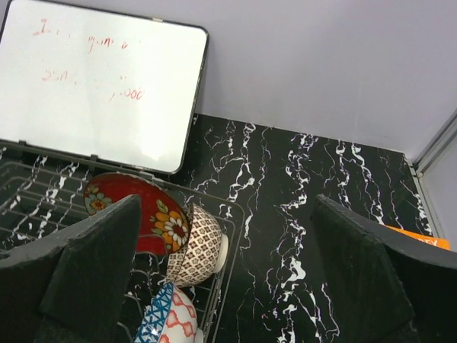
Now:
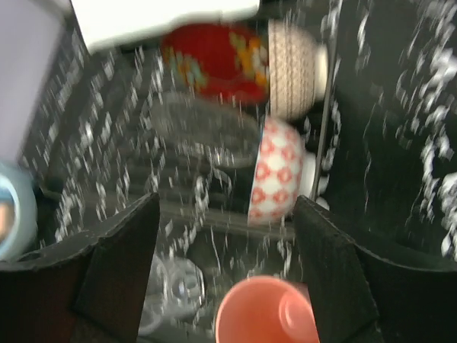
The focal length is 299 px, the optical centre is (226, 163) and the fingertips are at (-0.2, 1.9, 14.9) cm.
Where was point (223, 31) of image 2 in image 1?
[154, 193]
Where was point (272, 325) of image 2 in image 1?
out of view
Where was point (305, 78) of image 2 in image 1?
[211, 254]
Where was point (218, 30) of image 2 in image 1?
[149, 193]
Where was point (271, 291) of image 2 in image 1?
out of view
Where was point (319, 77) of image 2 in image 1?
[221, 256]
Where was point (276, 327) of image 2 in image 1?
out of view
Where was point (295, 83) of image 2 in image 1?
[204, 255]
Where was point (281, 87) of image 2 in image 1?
[193, 254]
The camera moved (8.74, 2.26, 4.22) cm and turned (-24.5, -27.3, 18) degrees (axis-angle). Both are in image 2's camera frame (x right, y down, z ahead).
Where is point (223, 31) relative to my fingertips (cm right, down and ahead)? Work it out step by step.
In image 1: (154, 193)
Lens distortion: small
Without the rotation = (154, 193) rotated by (24.5, 27.3, -18) degrees = (291, 59)
Parallax in x = 291 - 223 = 68 px
Pixels from centre = 291 - 226 = 65 px
Depth = (focal length × move right - pixels from centre × move ahead) / parallax = (299 × 8.74 - 65 × 4.22) / 68 = (2613.26 - 274.3) / 68 = 2338.96 / 68 = 34.4 cm
Right of the camera = (x - centre x) × depth / focal length = (223 - 226) × 34.4 / 299 = -0.3 cm
Down from the camera = (y - centre y) × depth / focal length = (31 - 163) × 34.4 / 299 = -15.2 cm
Offset = (right, down, depth) - fingertips = (-0.3, -15.2, 34.4) - (-0.2, 1.9, 14.9) = (-0.1, -17.1, 19.5) cm
Between the fingers? no
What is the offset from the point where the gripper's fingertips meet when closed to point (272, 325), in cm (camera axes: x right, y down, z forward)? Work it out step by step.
In image 1: out of view, so can't triangulate
Depth by eye ≈ 31.9 cm
Right of the camera ≈ 4.9 cm
Down from the camera ≈ 17.5 cm
Offset = (right, down, depth) - fingertips = (4.9, 17.5, 31.9) - (-0.2, 1.9, 14.9) = (5.1, 15.6, 17.0) cm
Between the fingers? no
